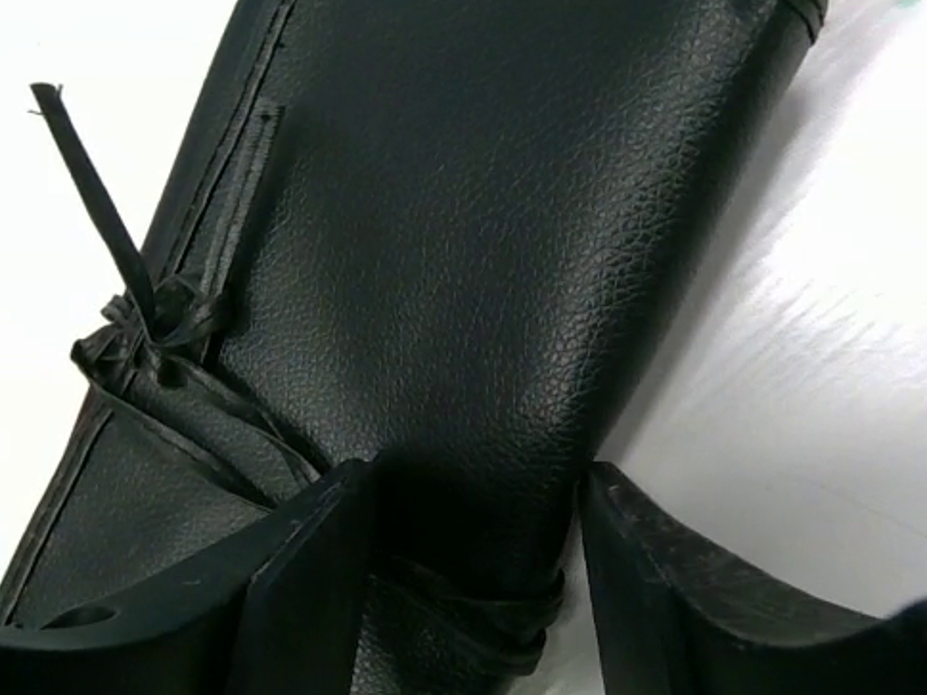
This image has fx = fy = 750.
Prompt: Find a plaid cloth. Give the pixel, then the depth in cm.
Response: not in the image

